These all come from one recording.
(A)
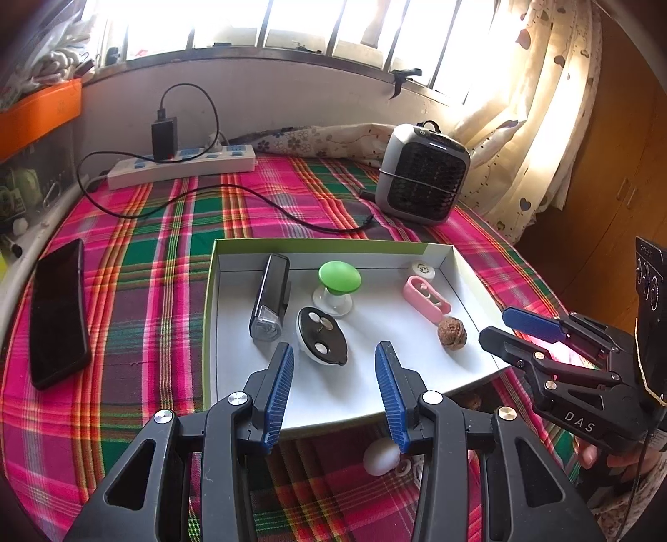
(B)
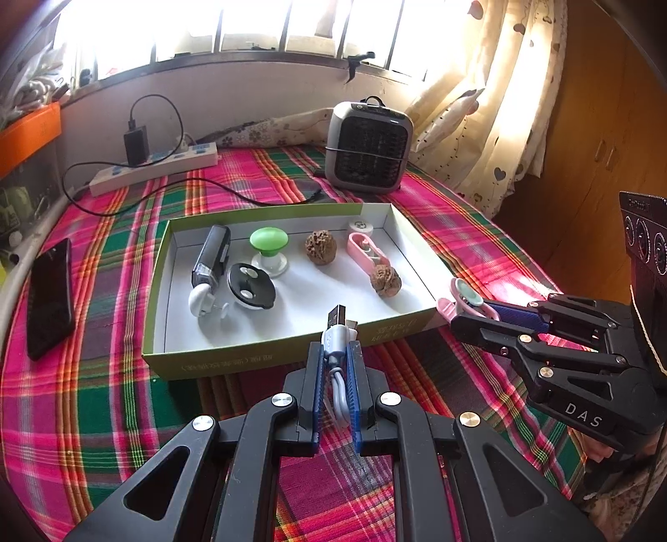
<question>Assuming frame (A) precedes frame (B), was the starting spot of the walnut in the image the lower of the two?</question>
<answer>yes</answer>
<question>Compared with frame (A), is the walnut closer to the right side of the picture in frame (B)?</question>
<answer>no</answer>
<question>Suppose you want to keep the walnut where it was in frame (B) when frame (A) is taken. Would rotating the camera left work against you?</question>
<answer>yes</answer>
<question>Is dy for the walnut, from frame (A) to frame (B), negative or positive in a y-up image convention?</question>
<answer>positive</answer>
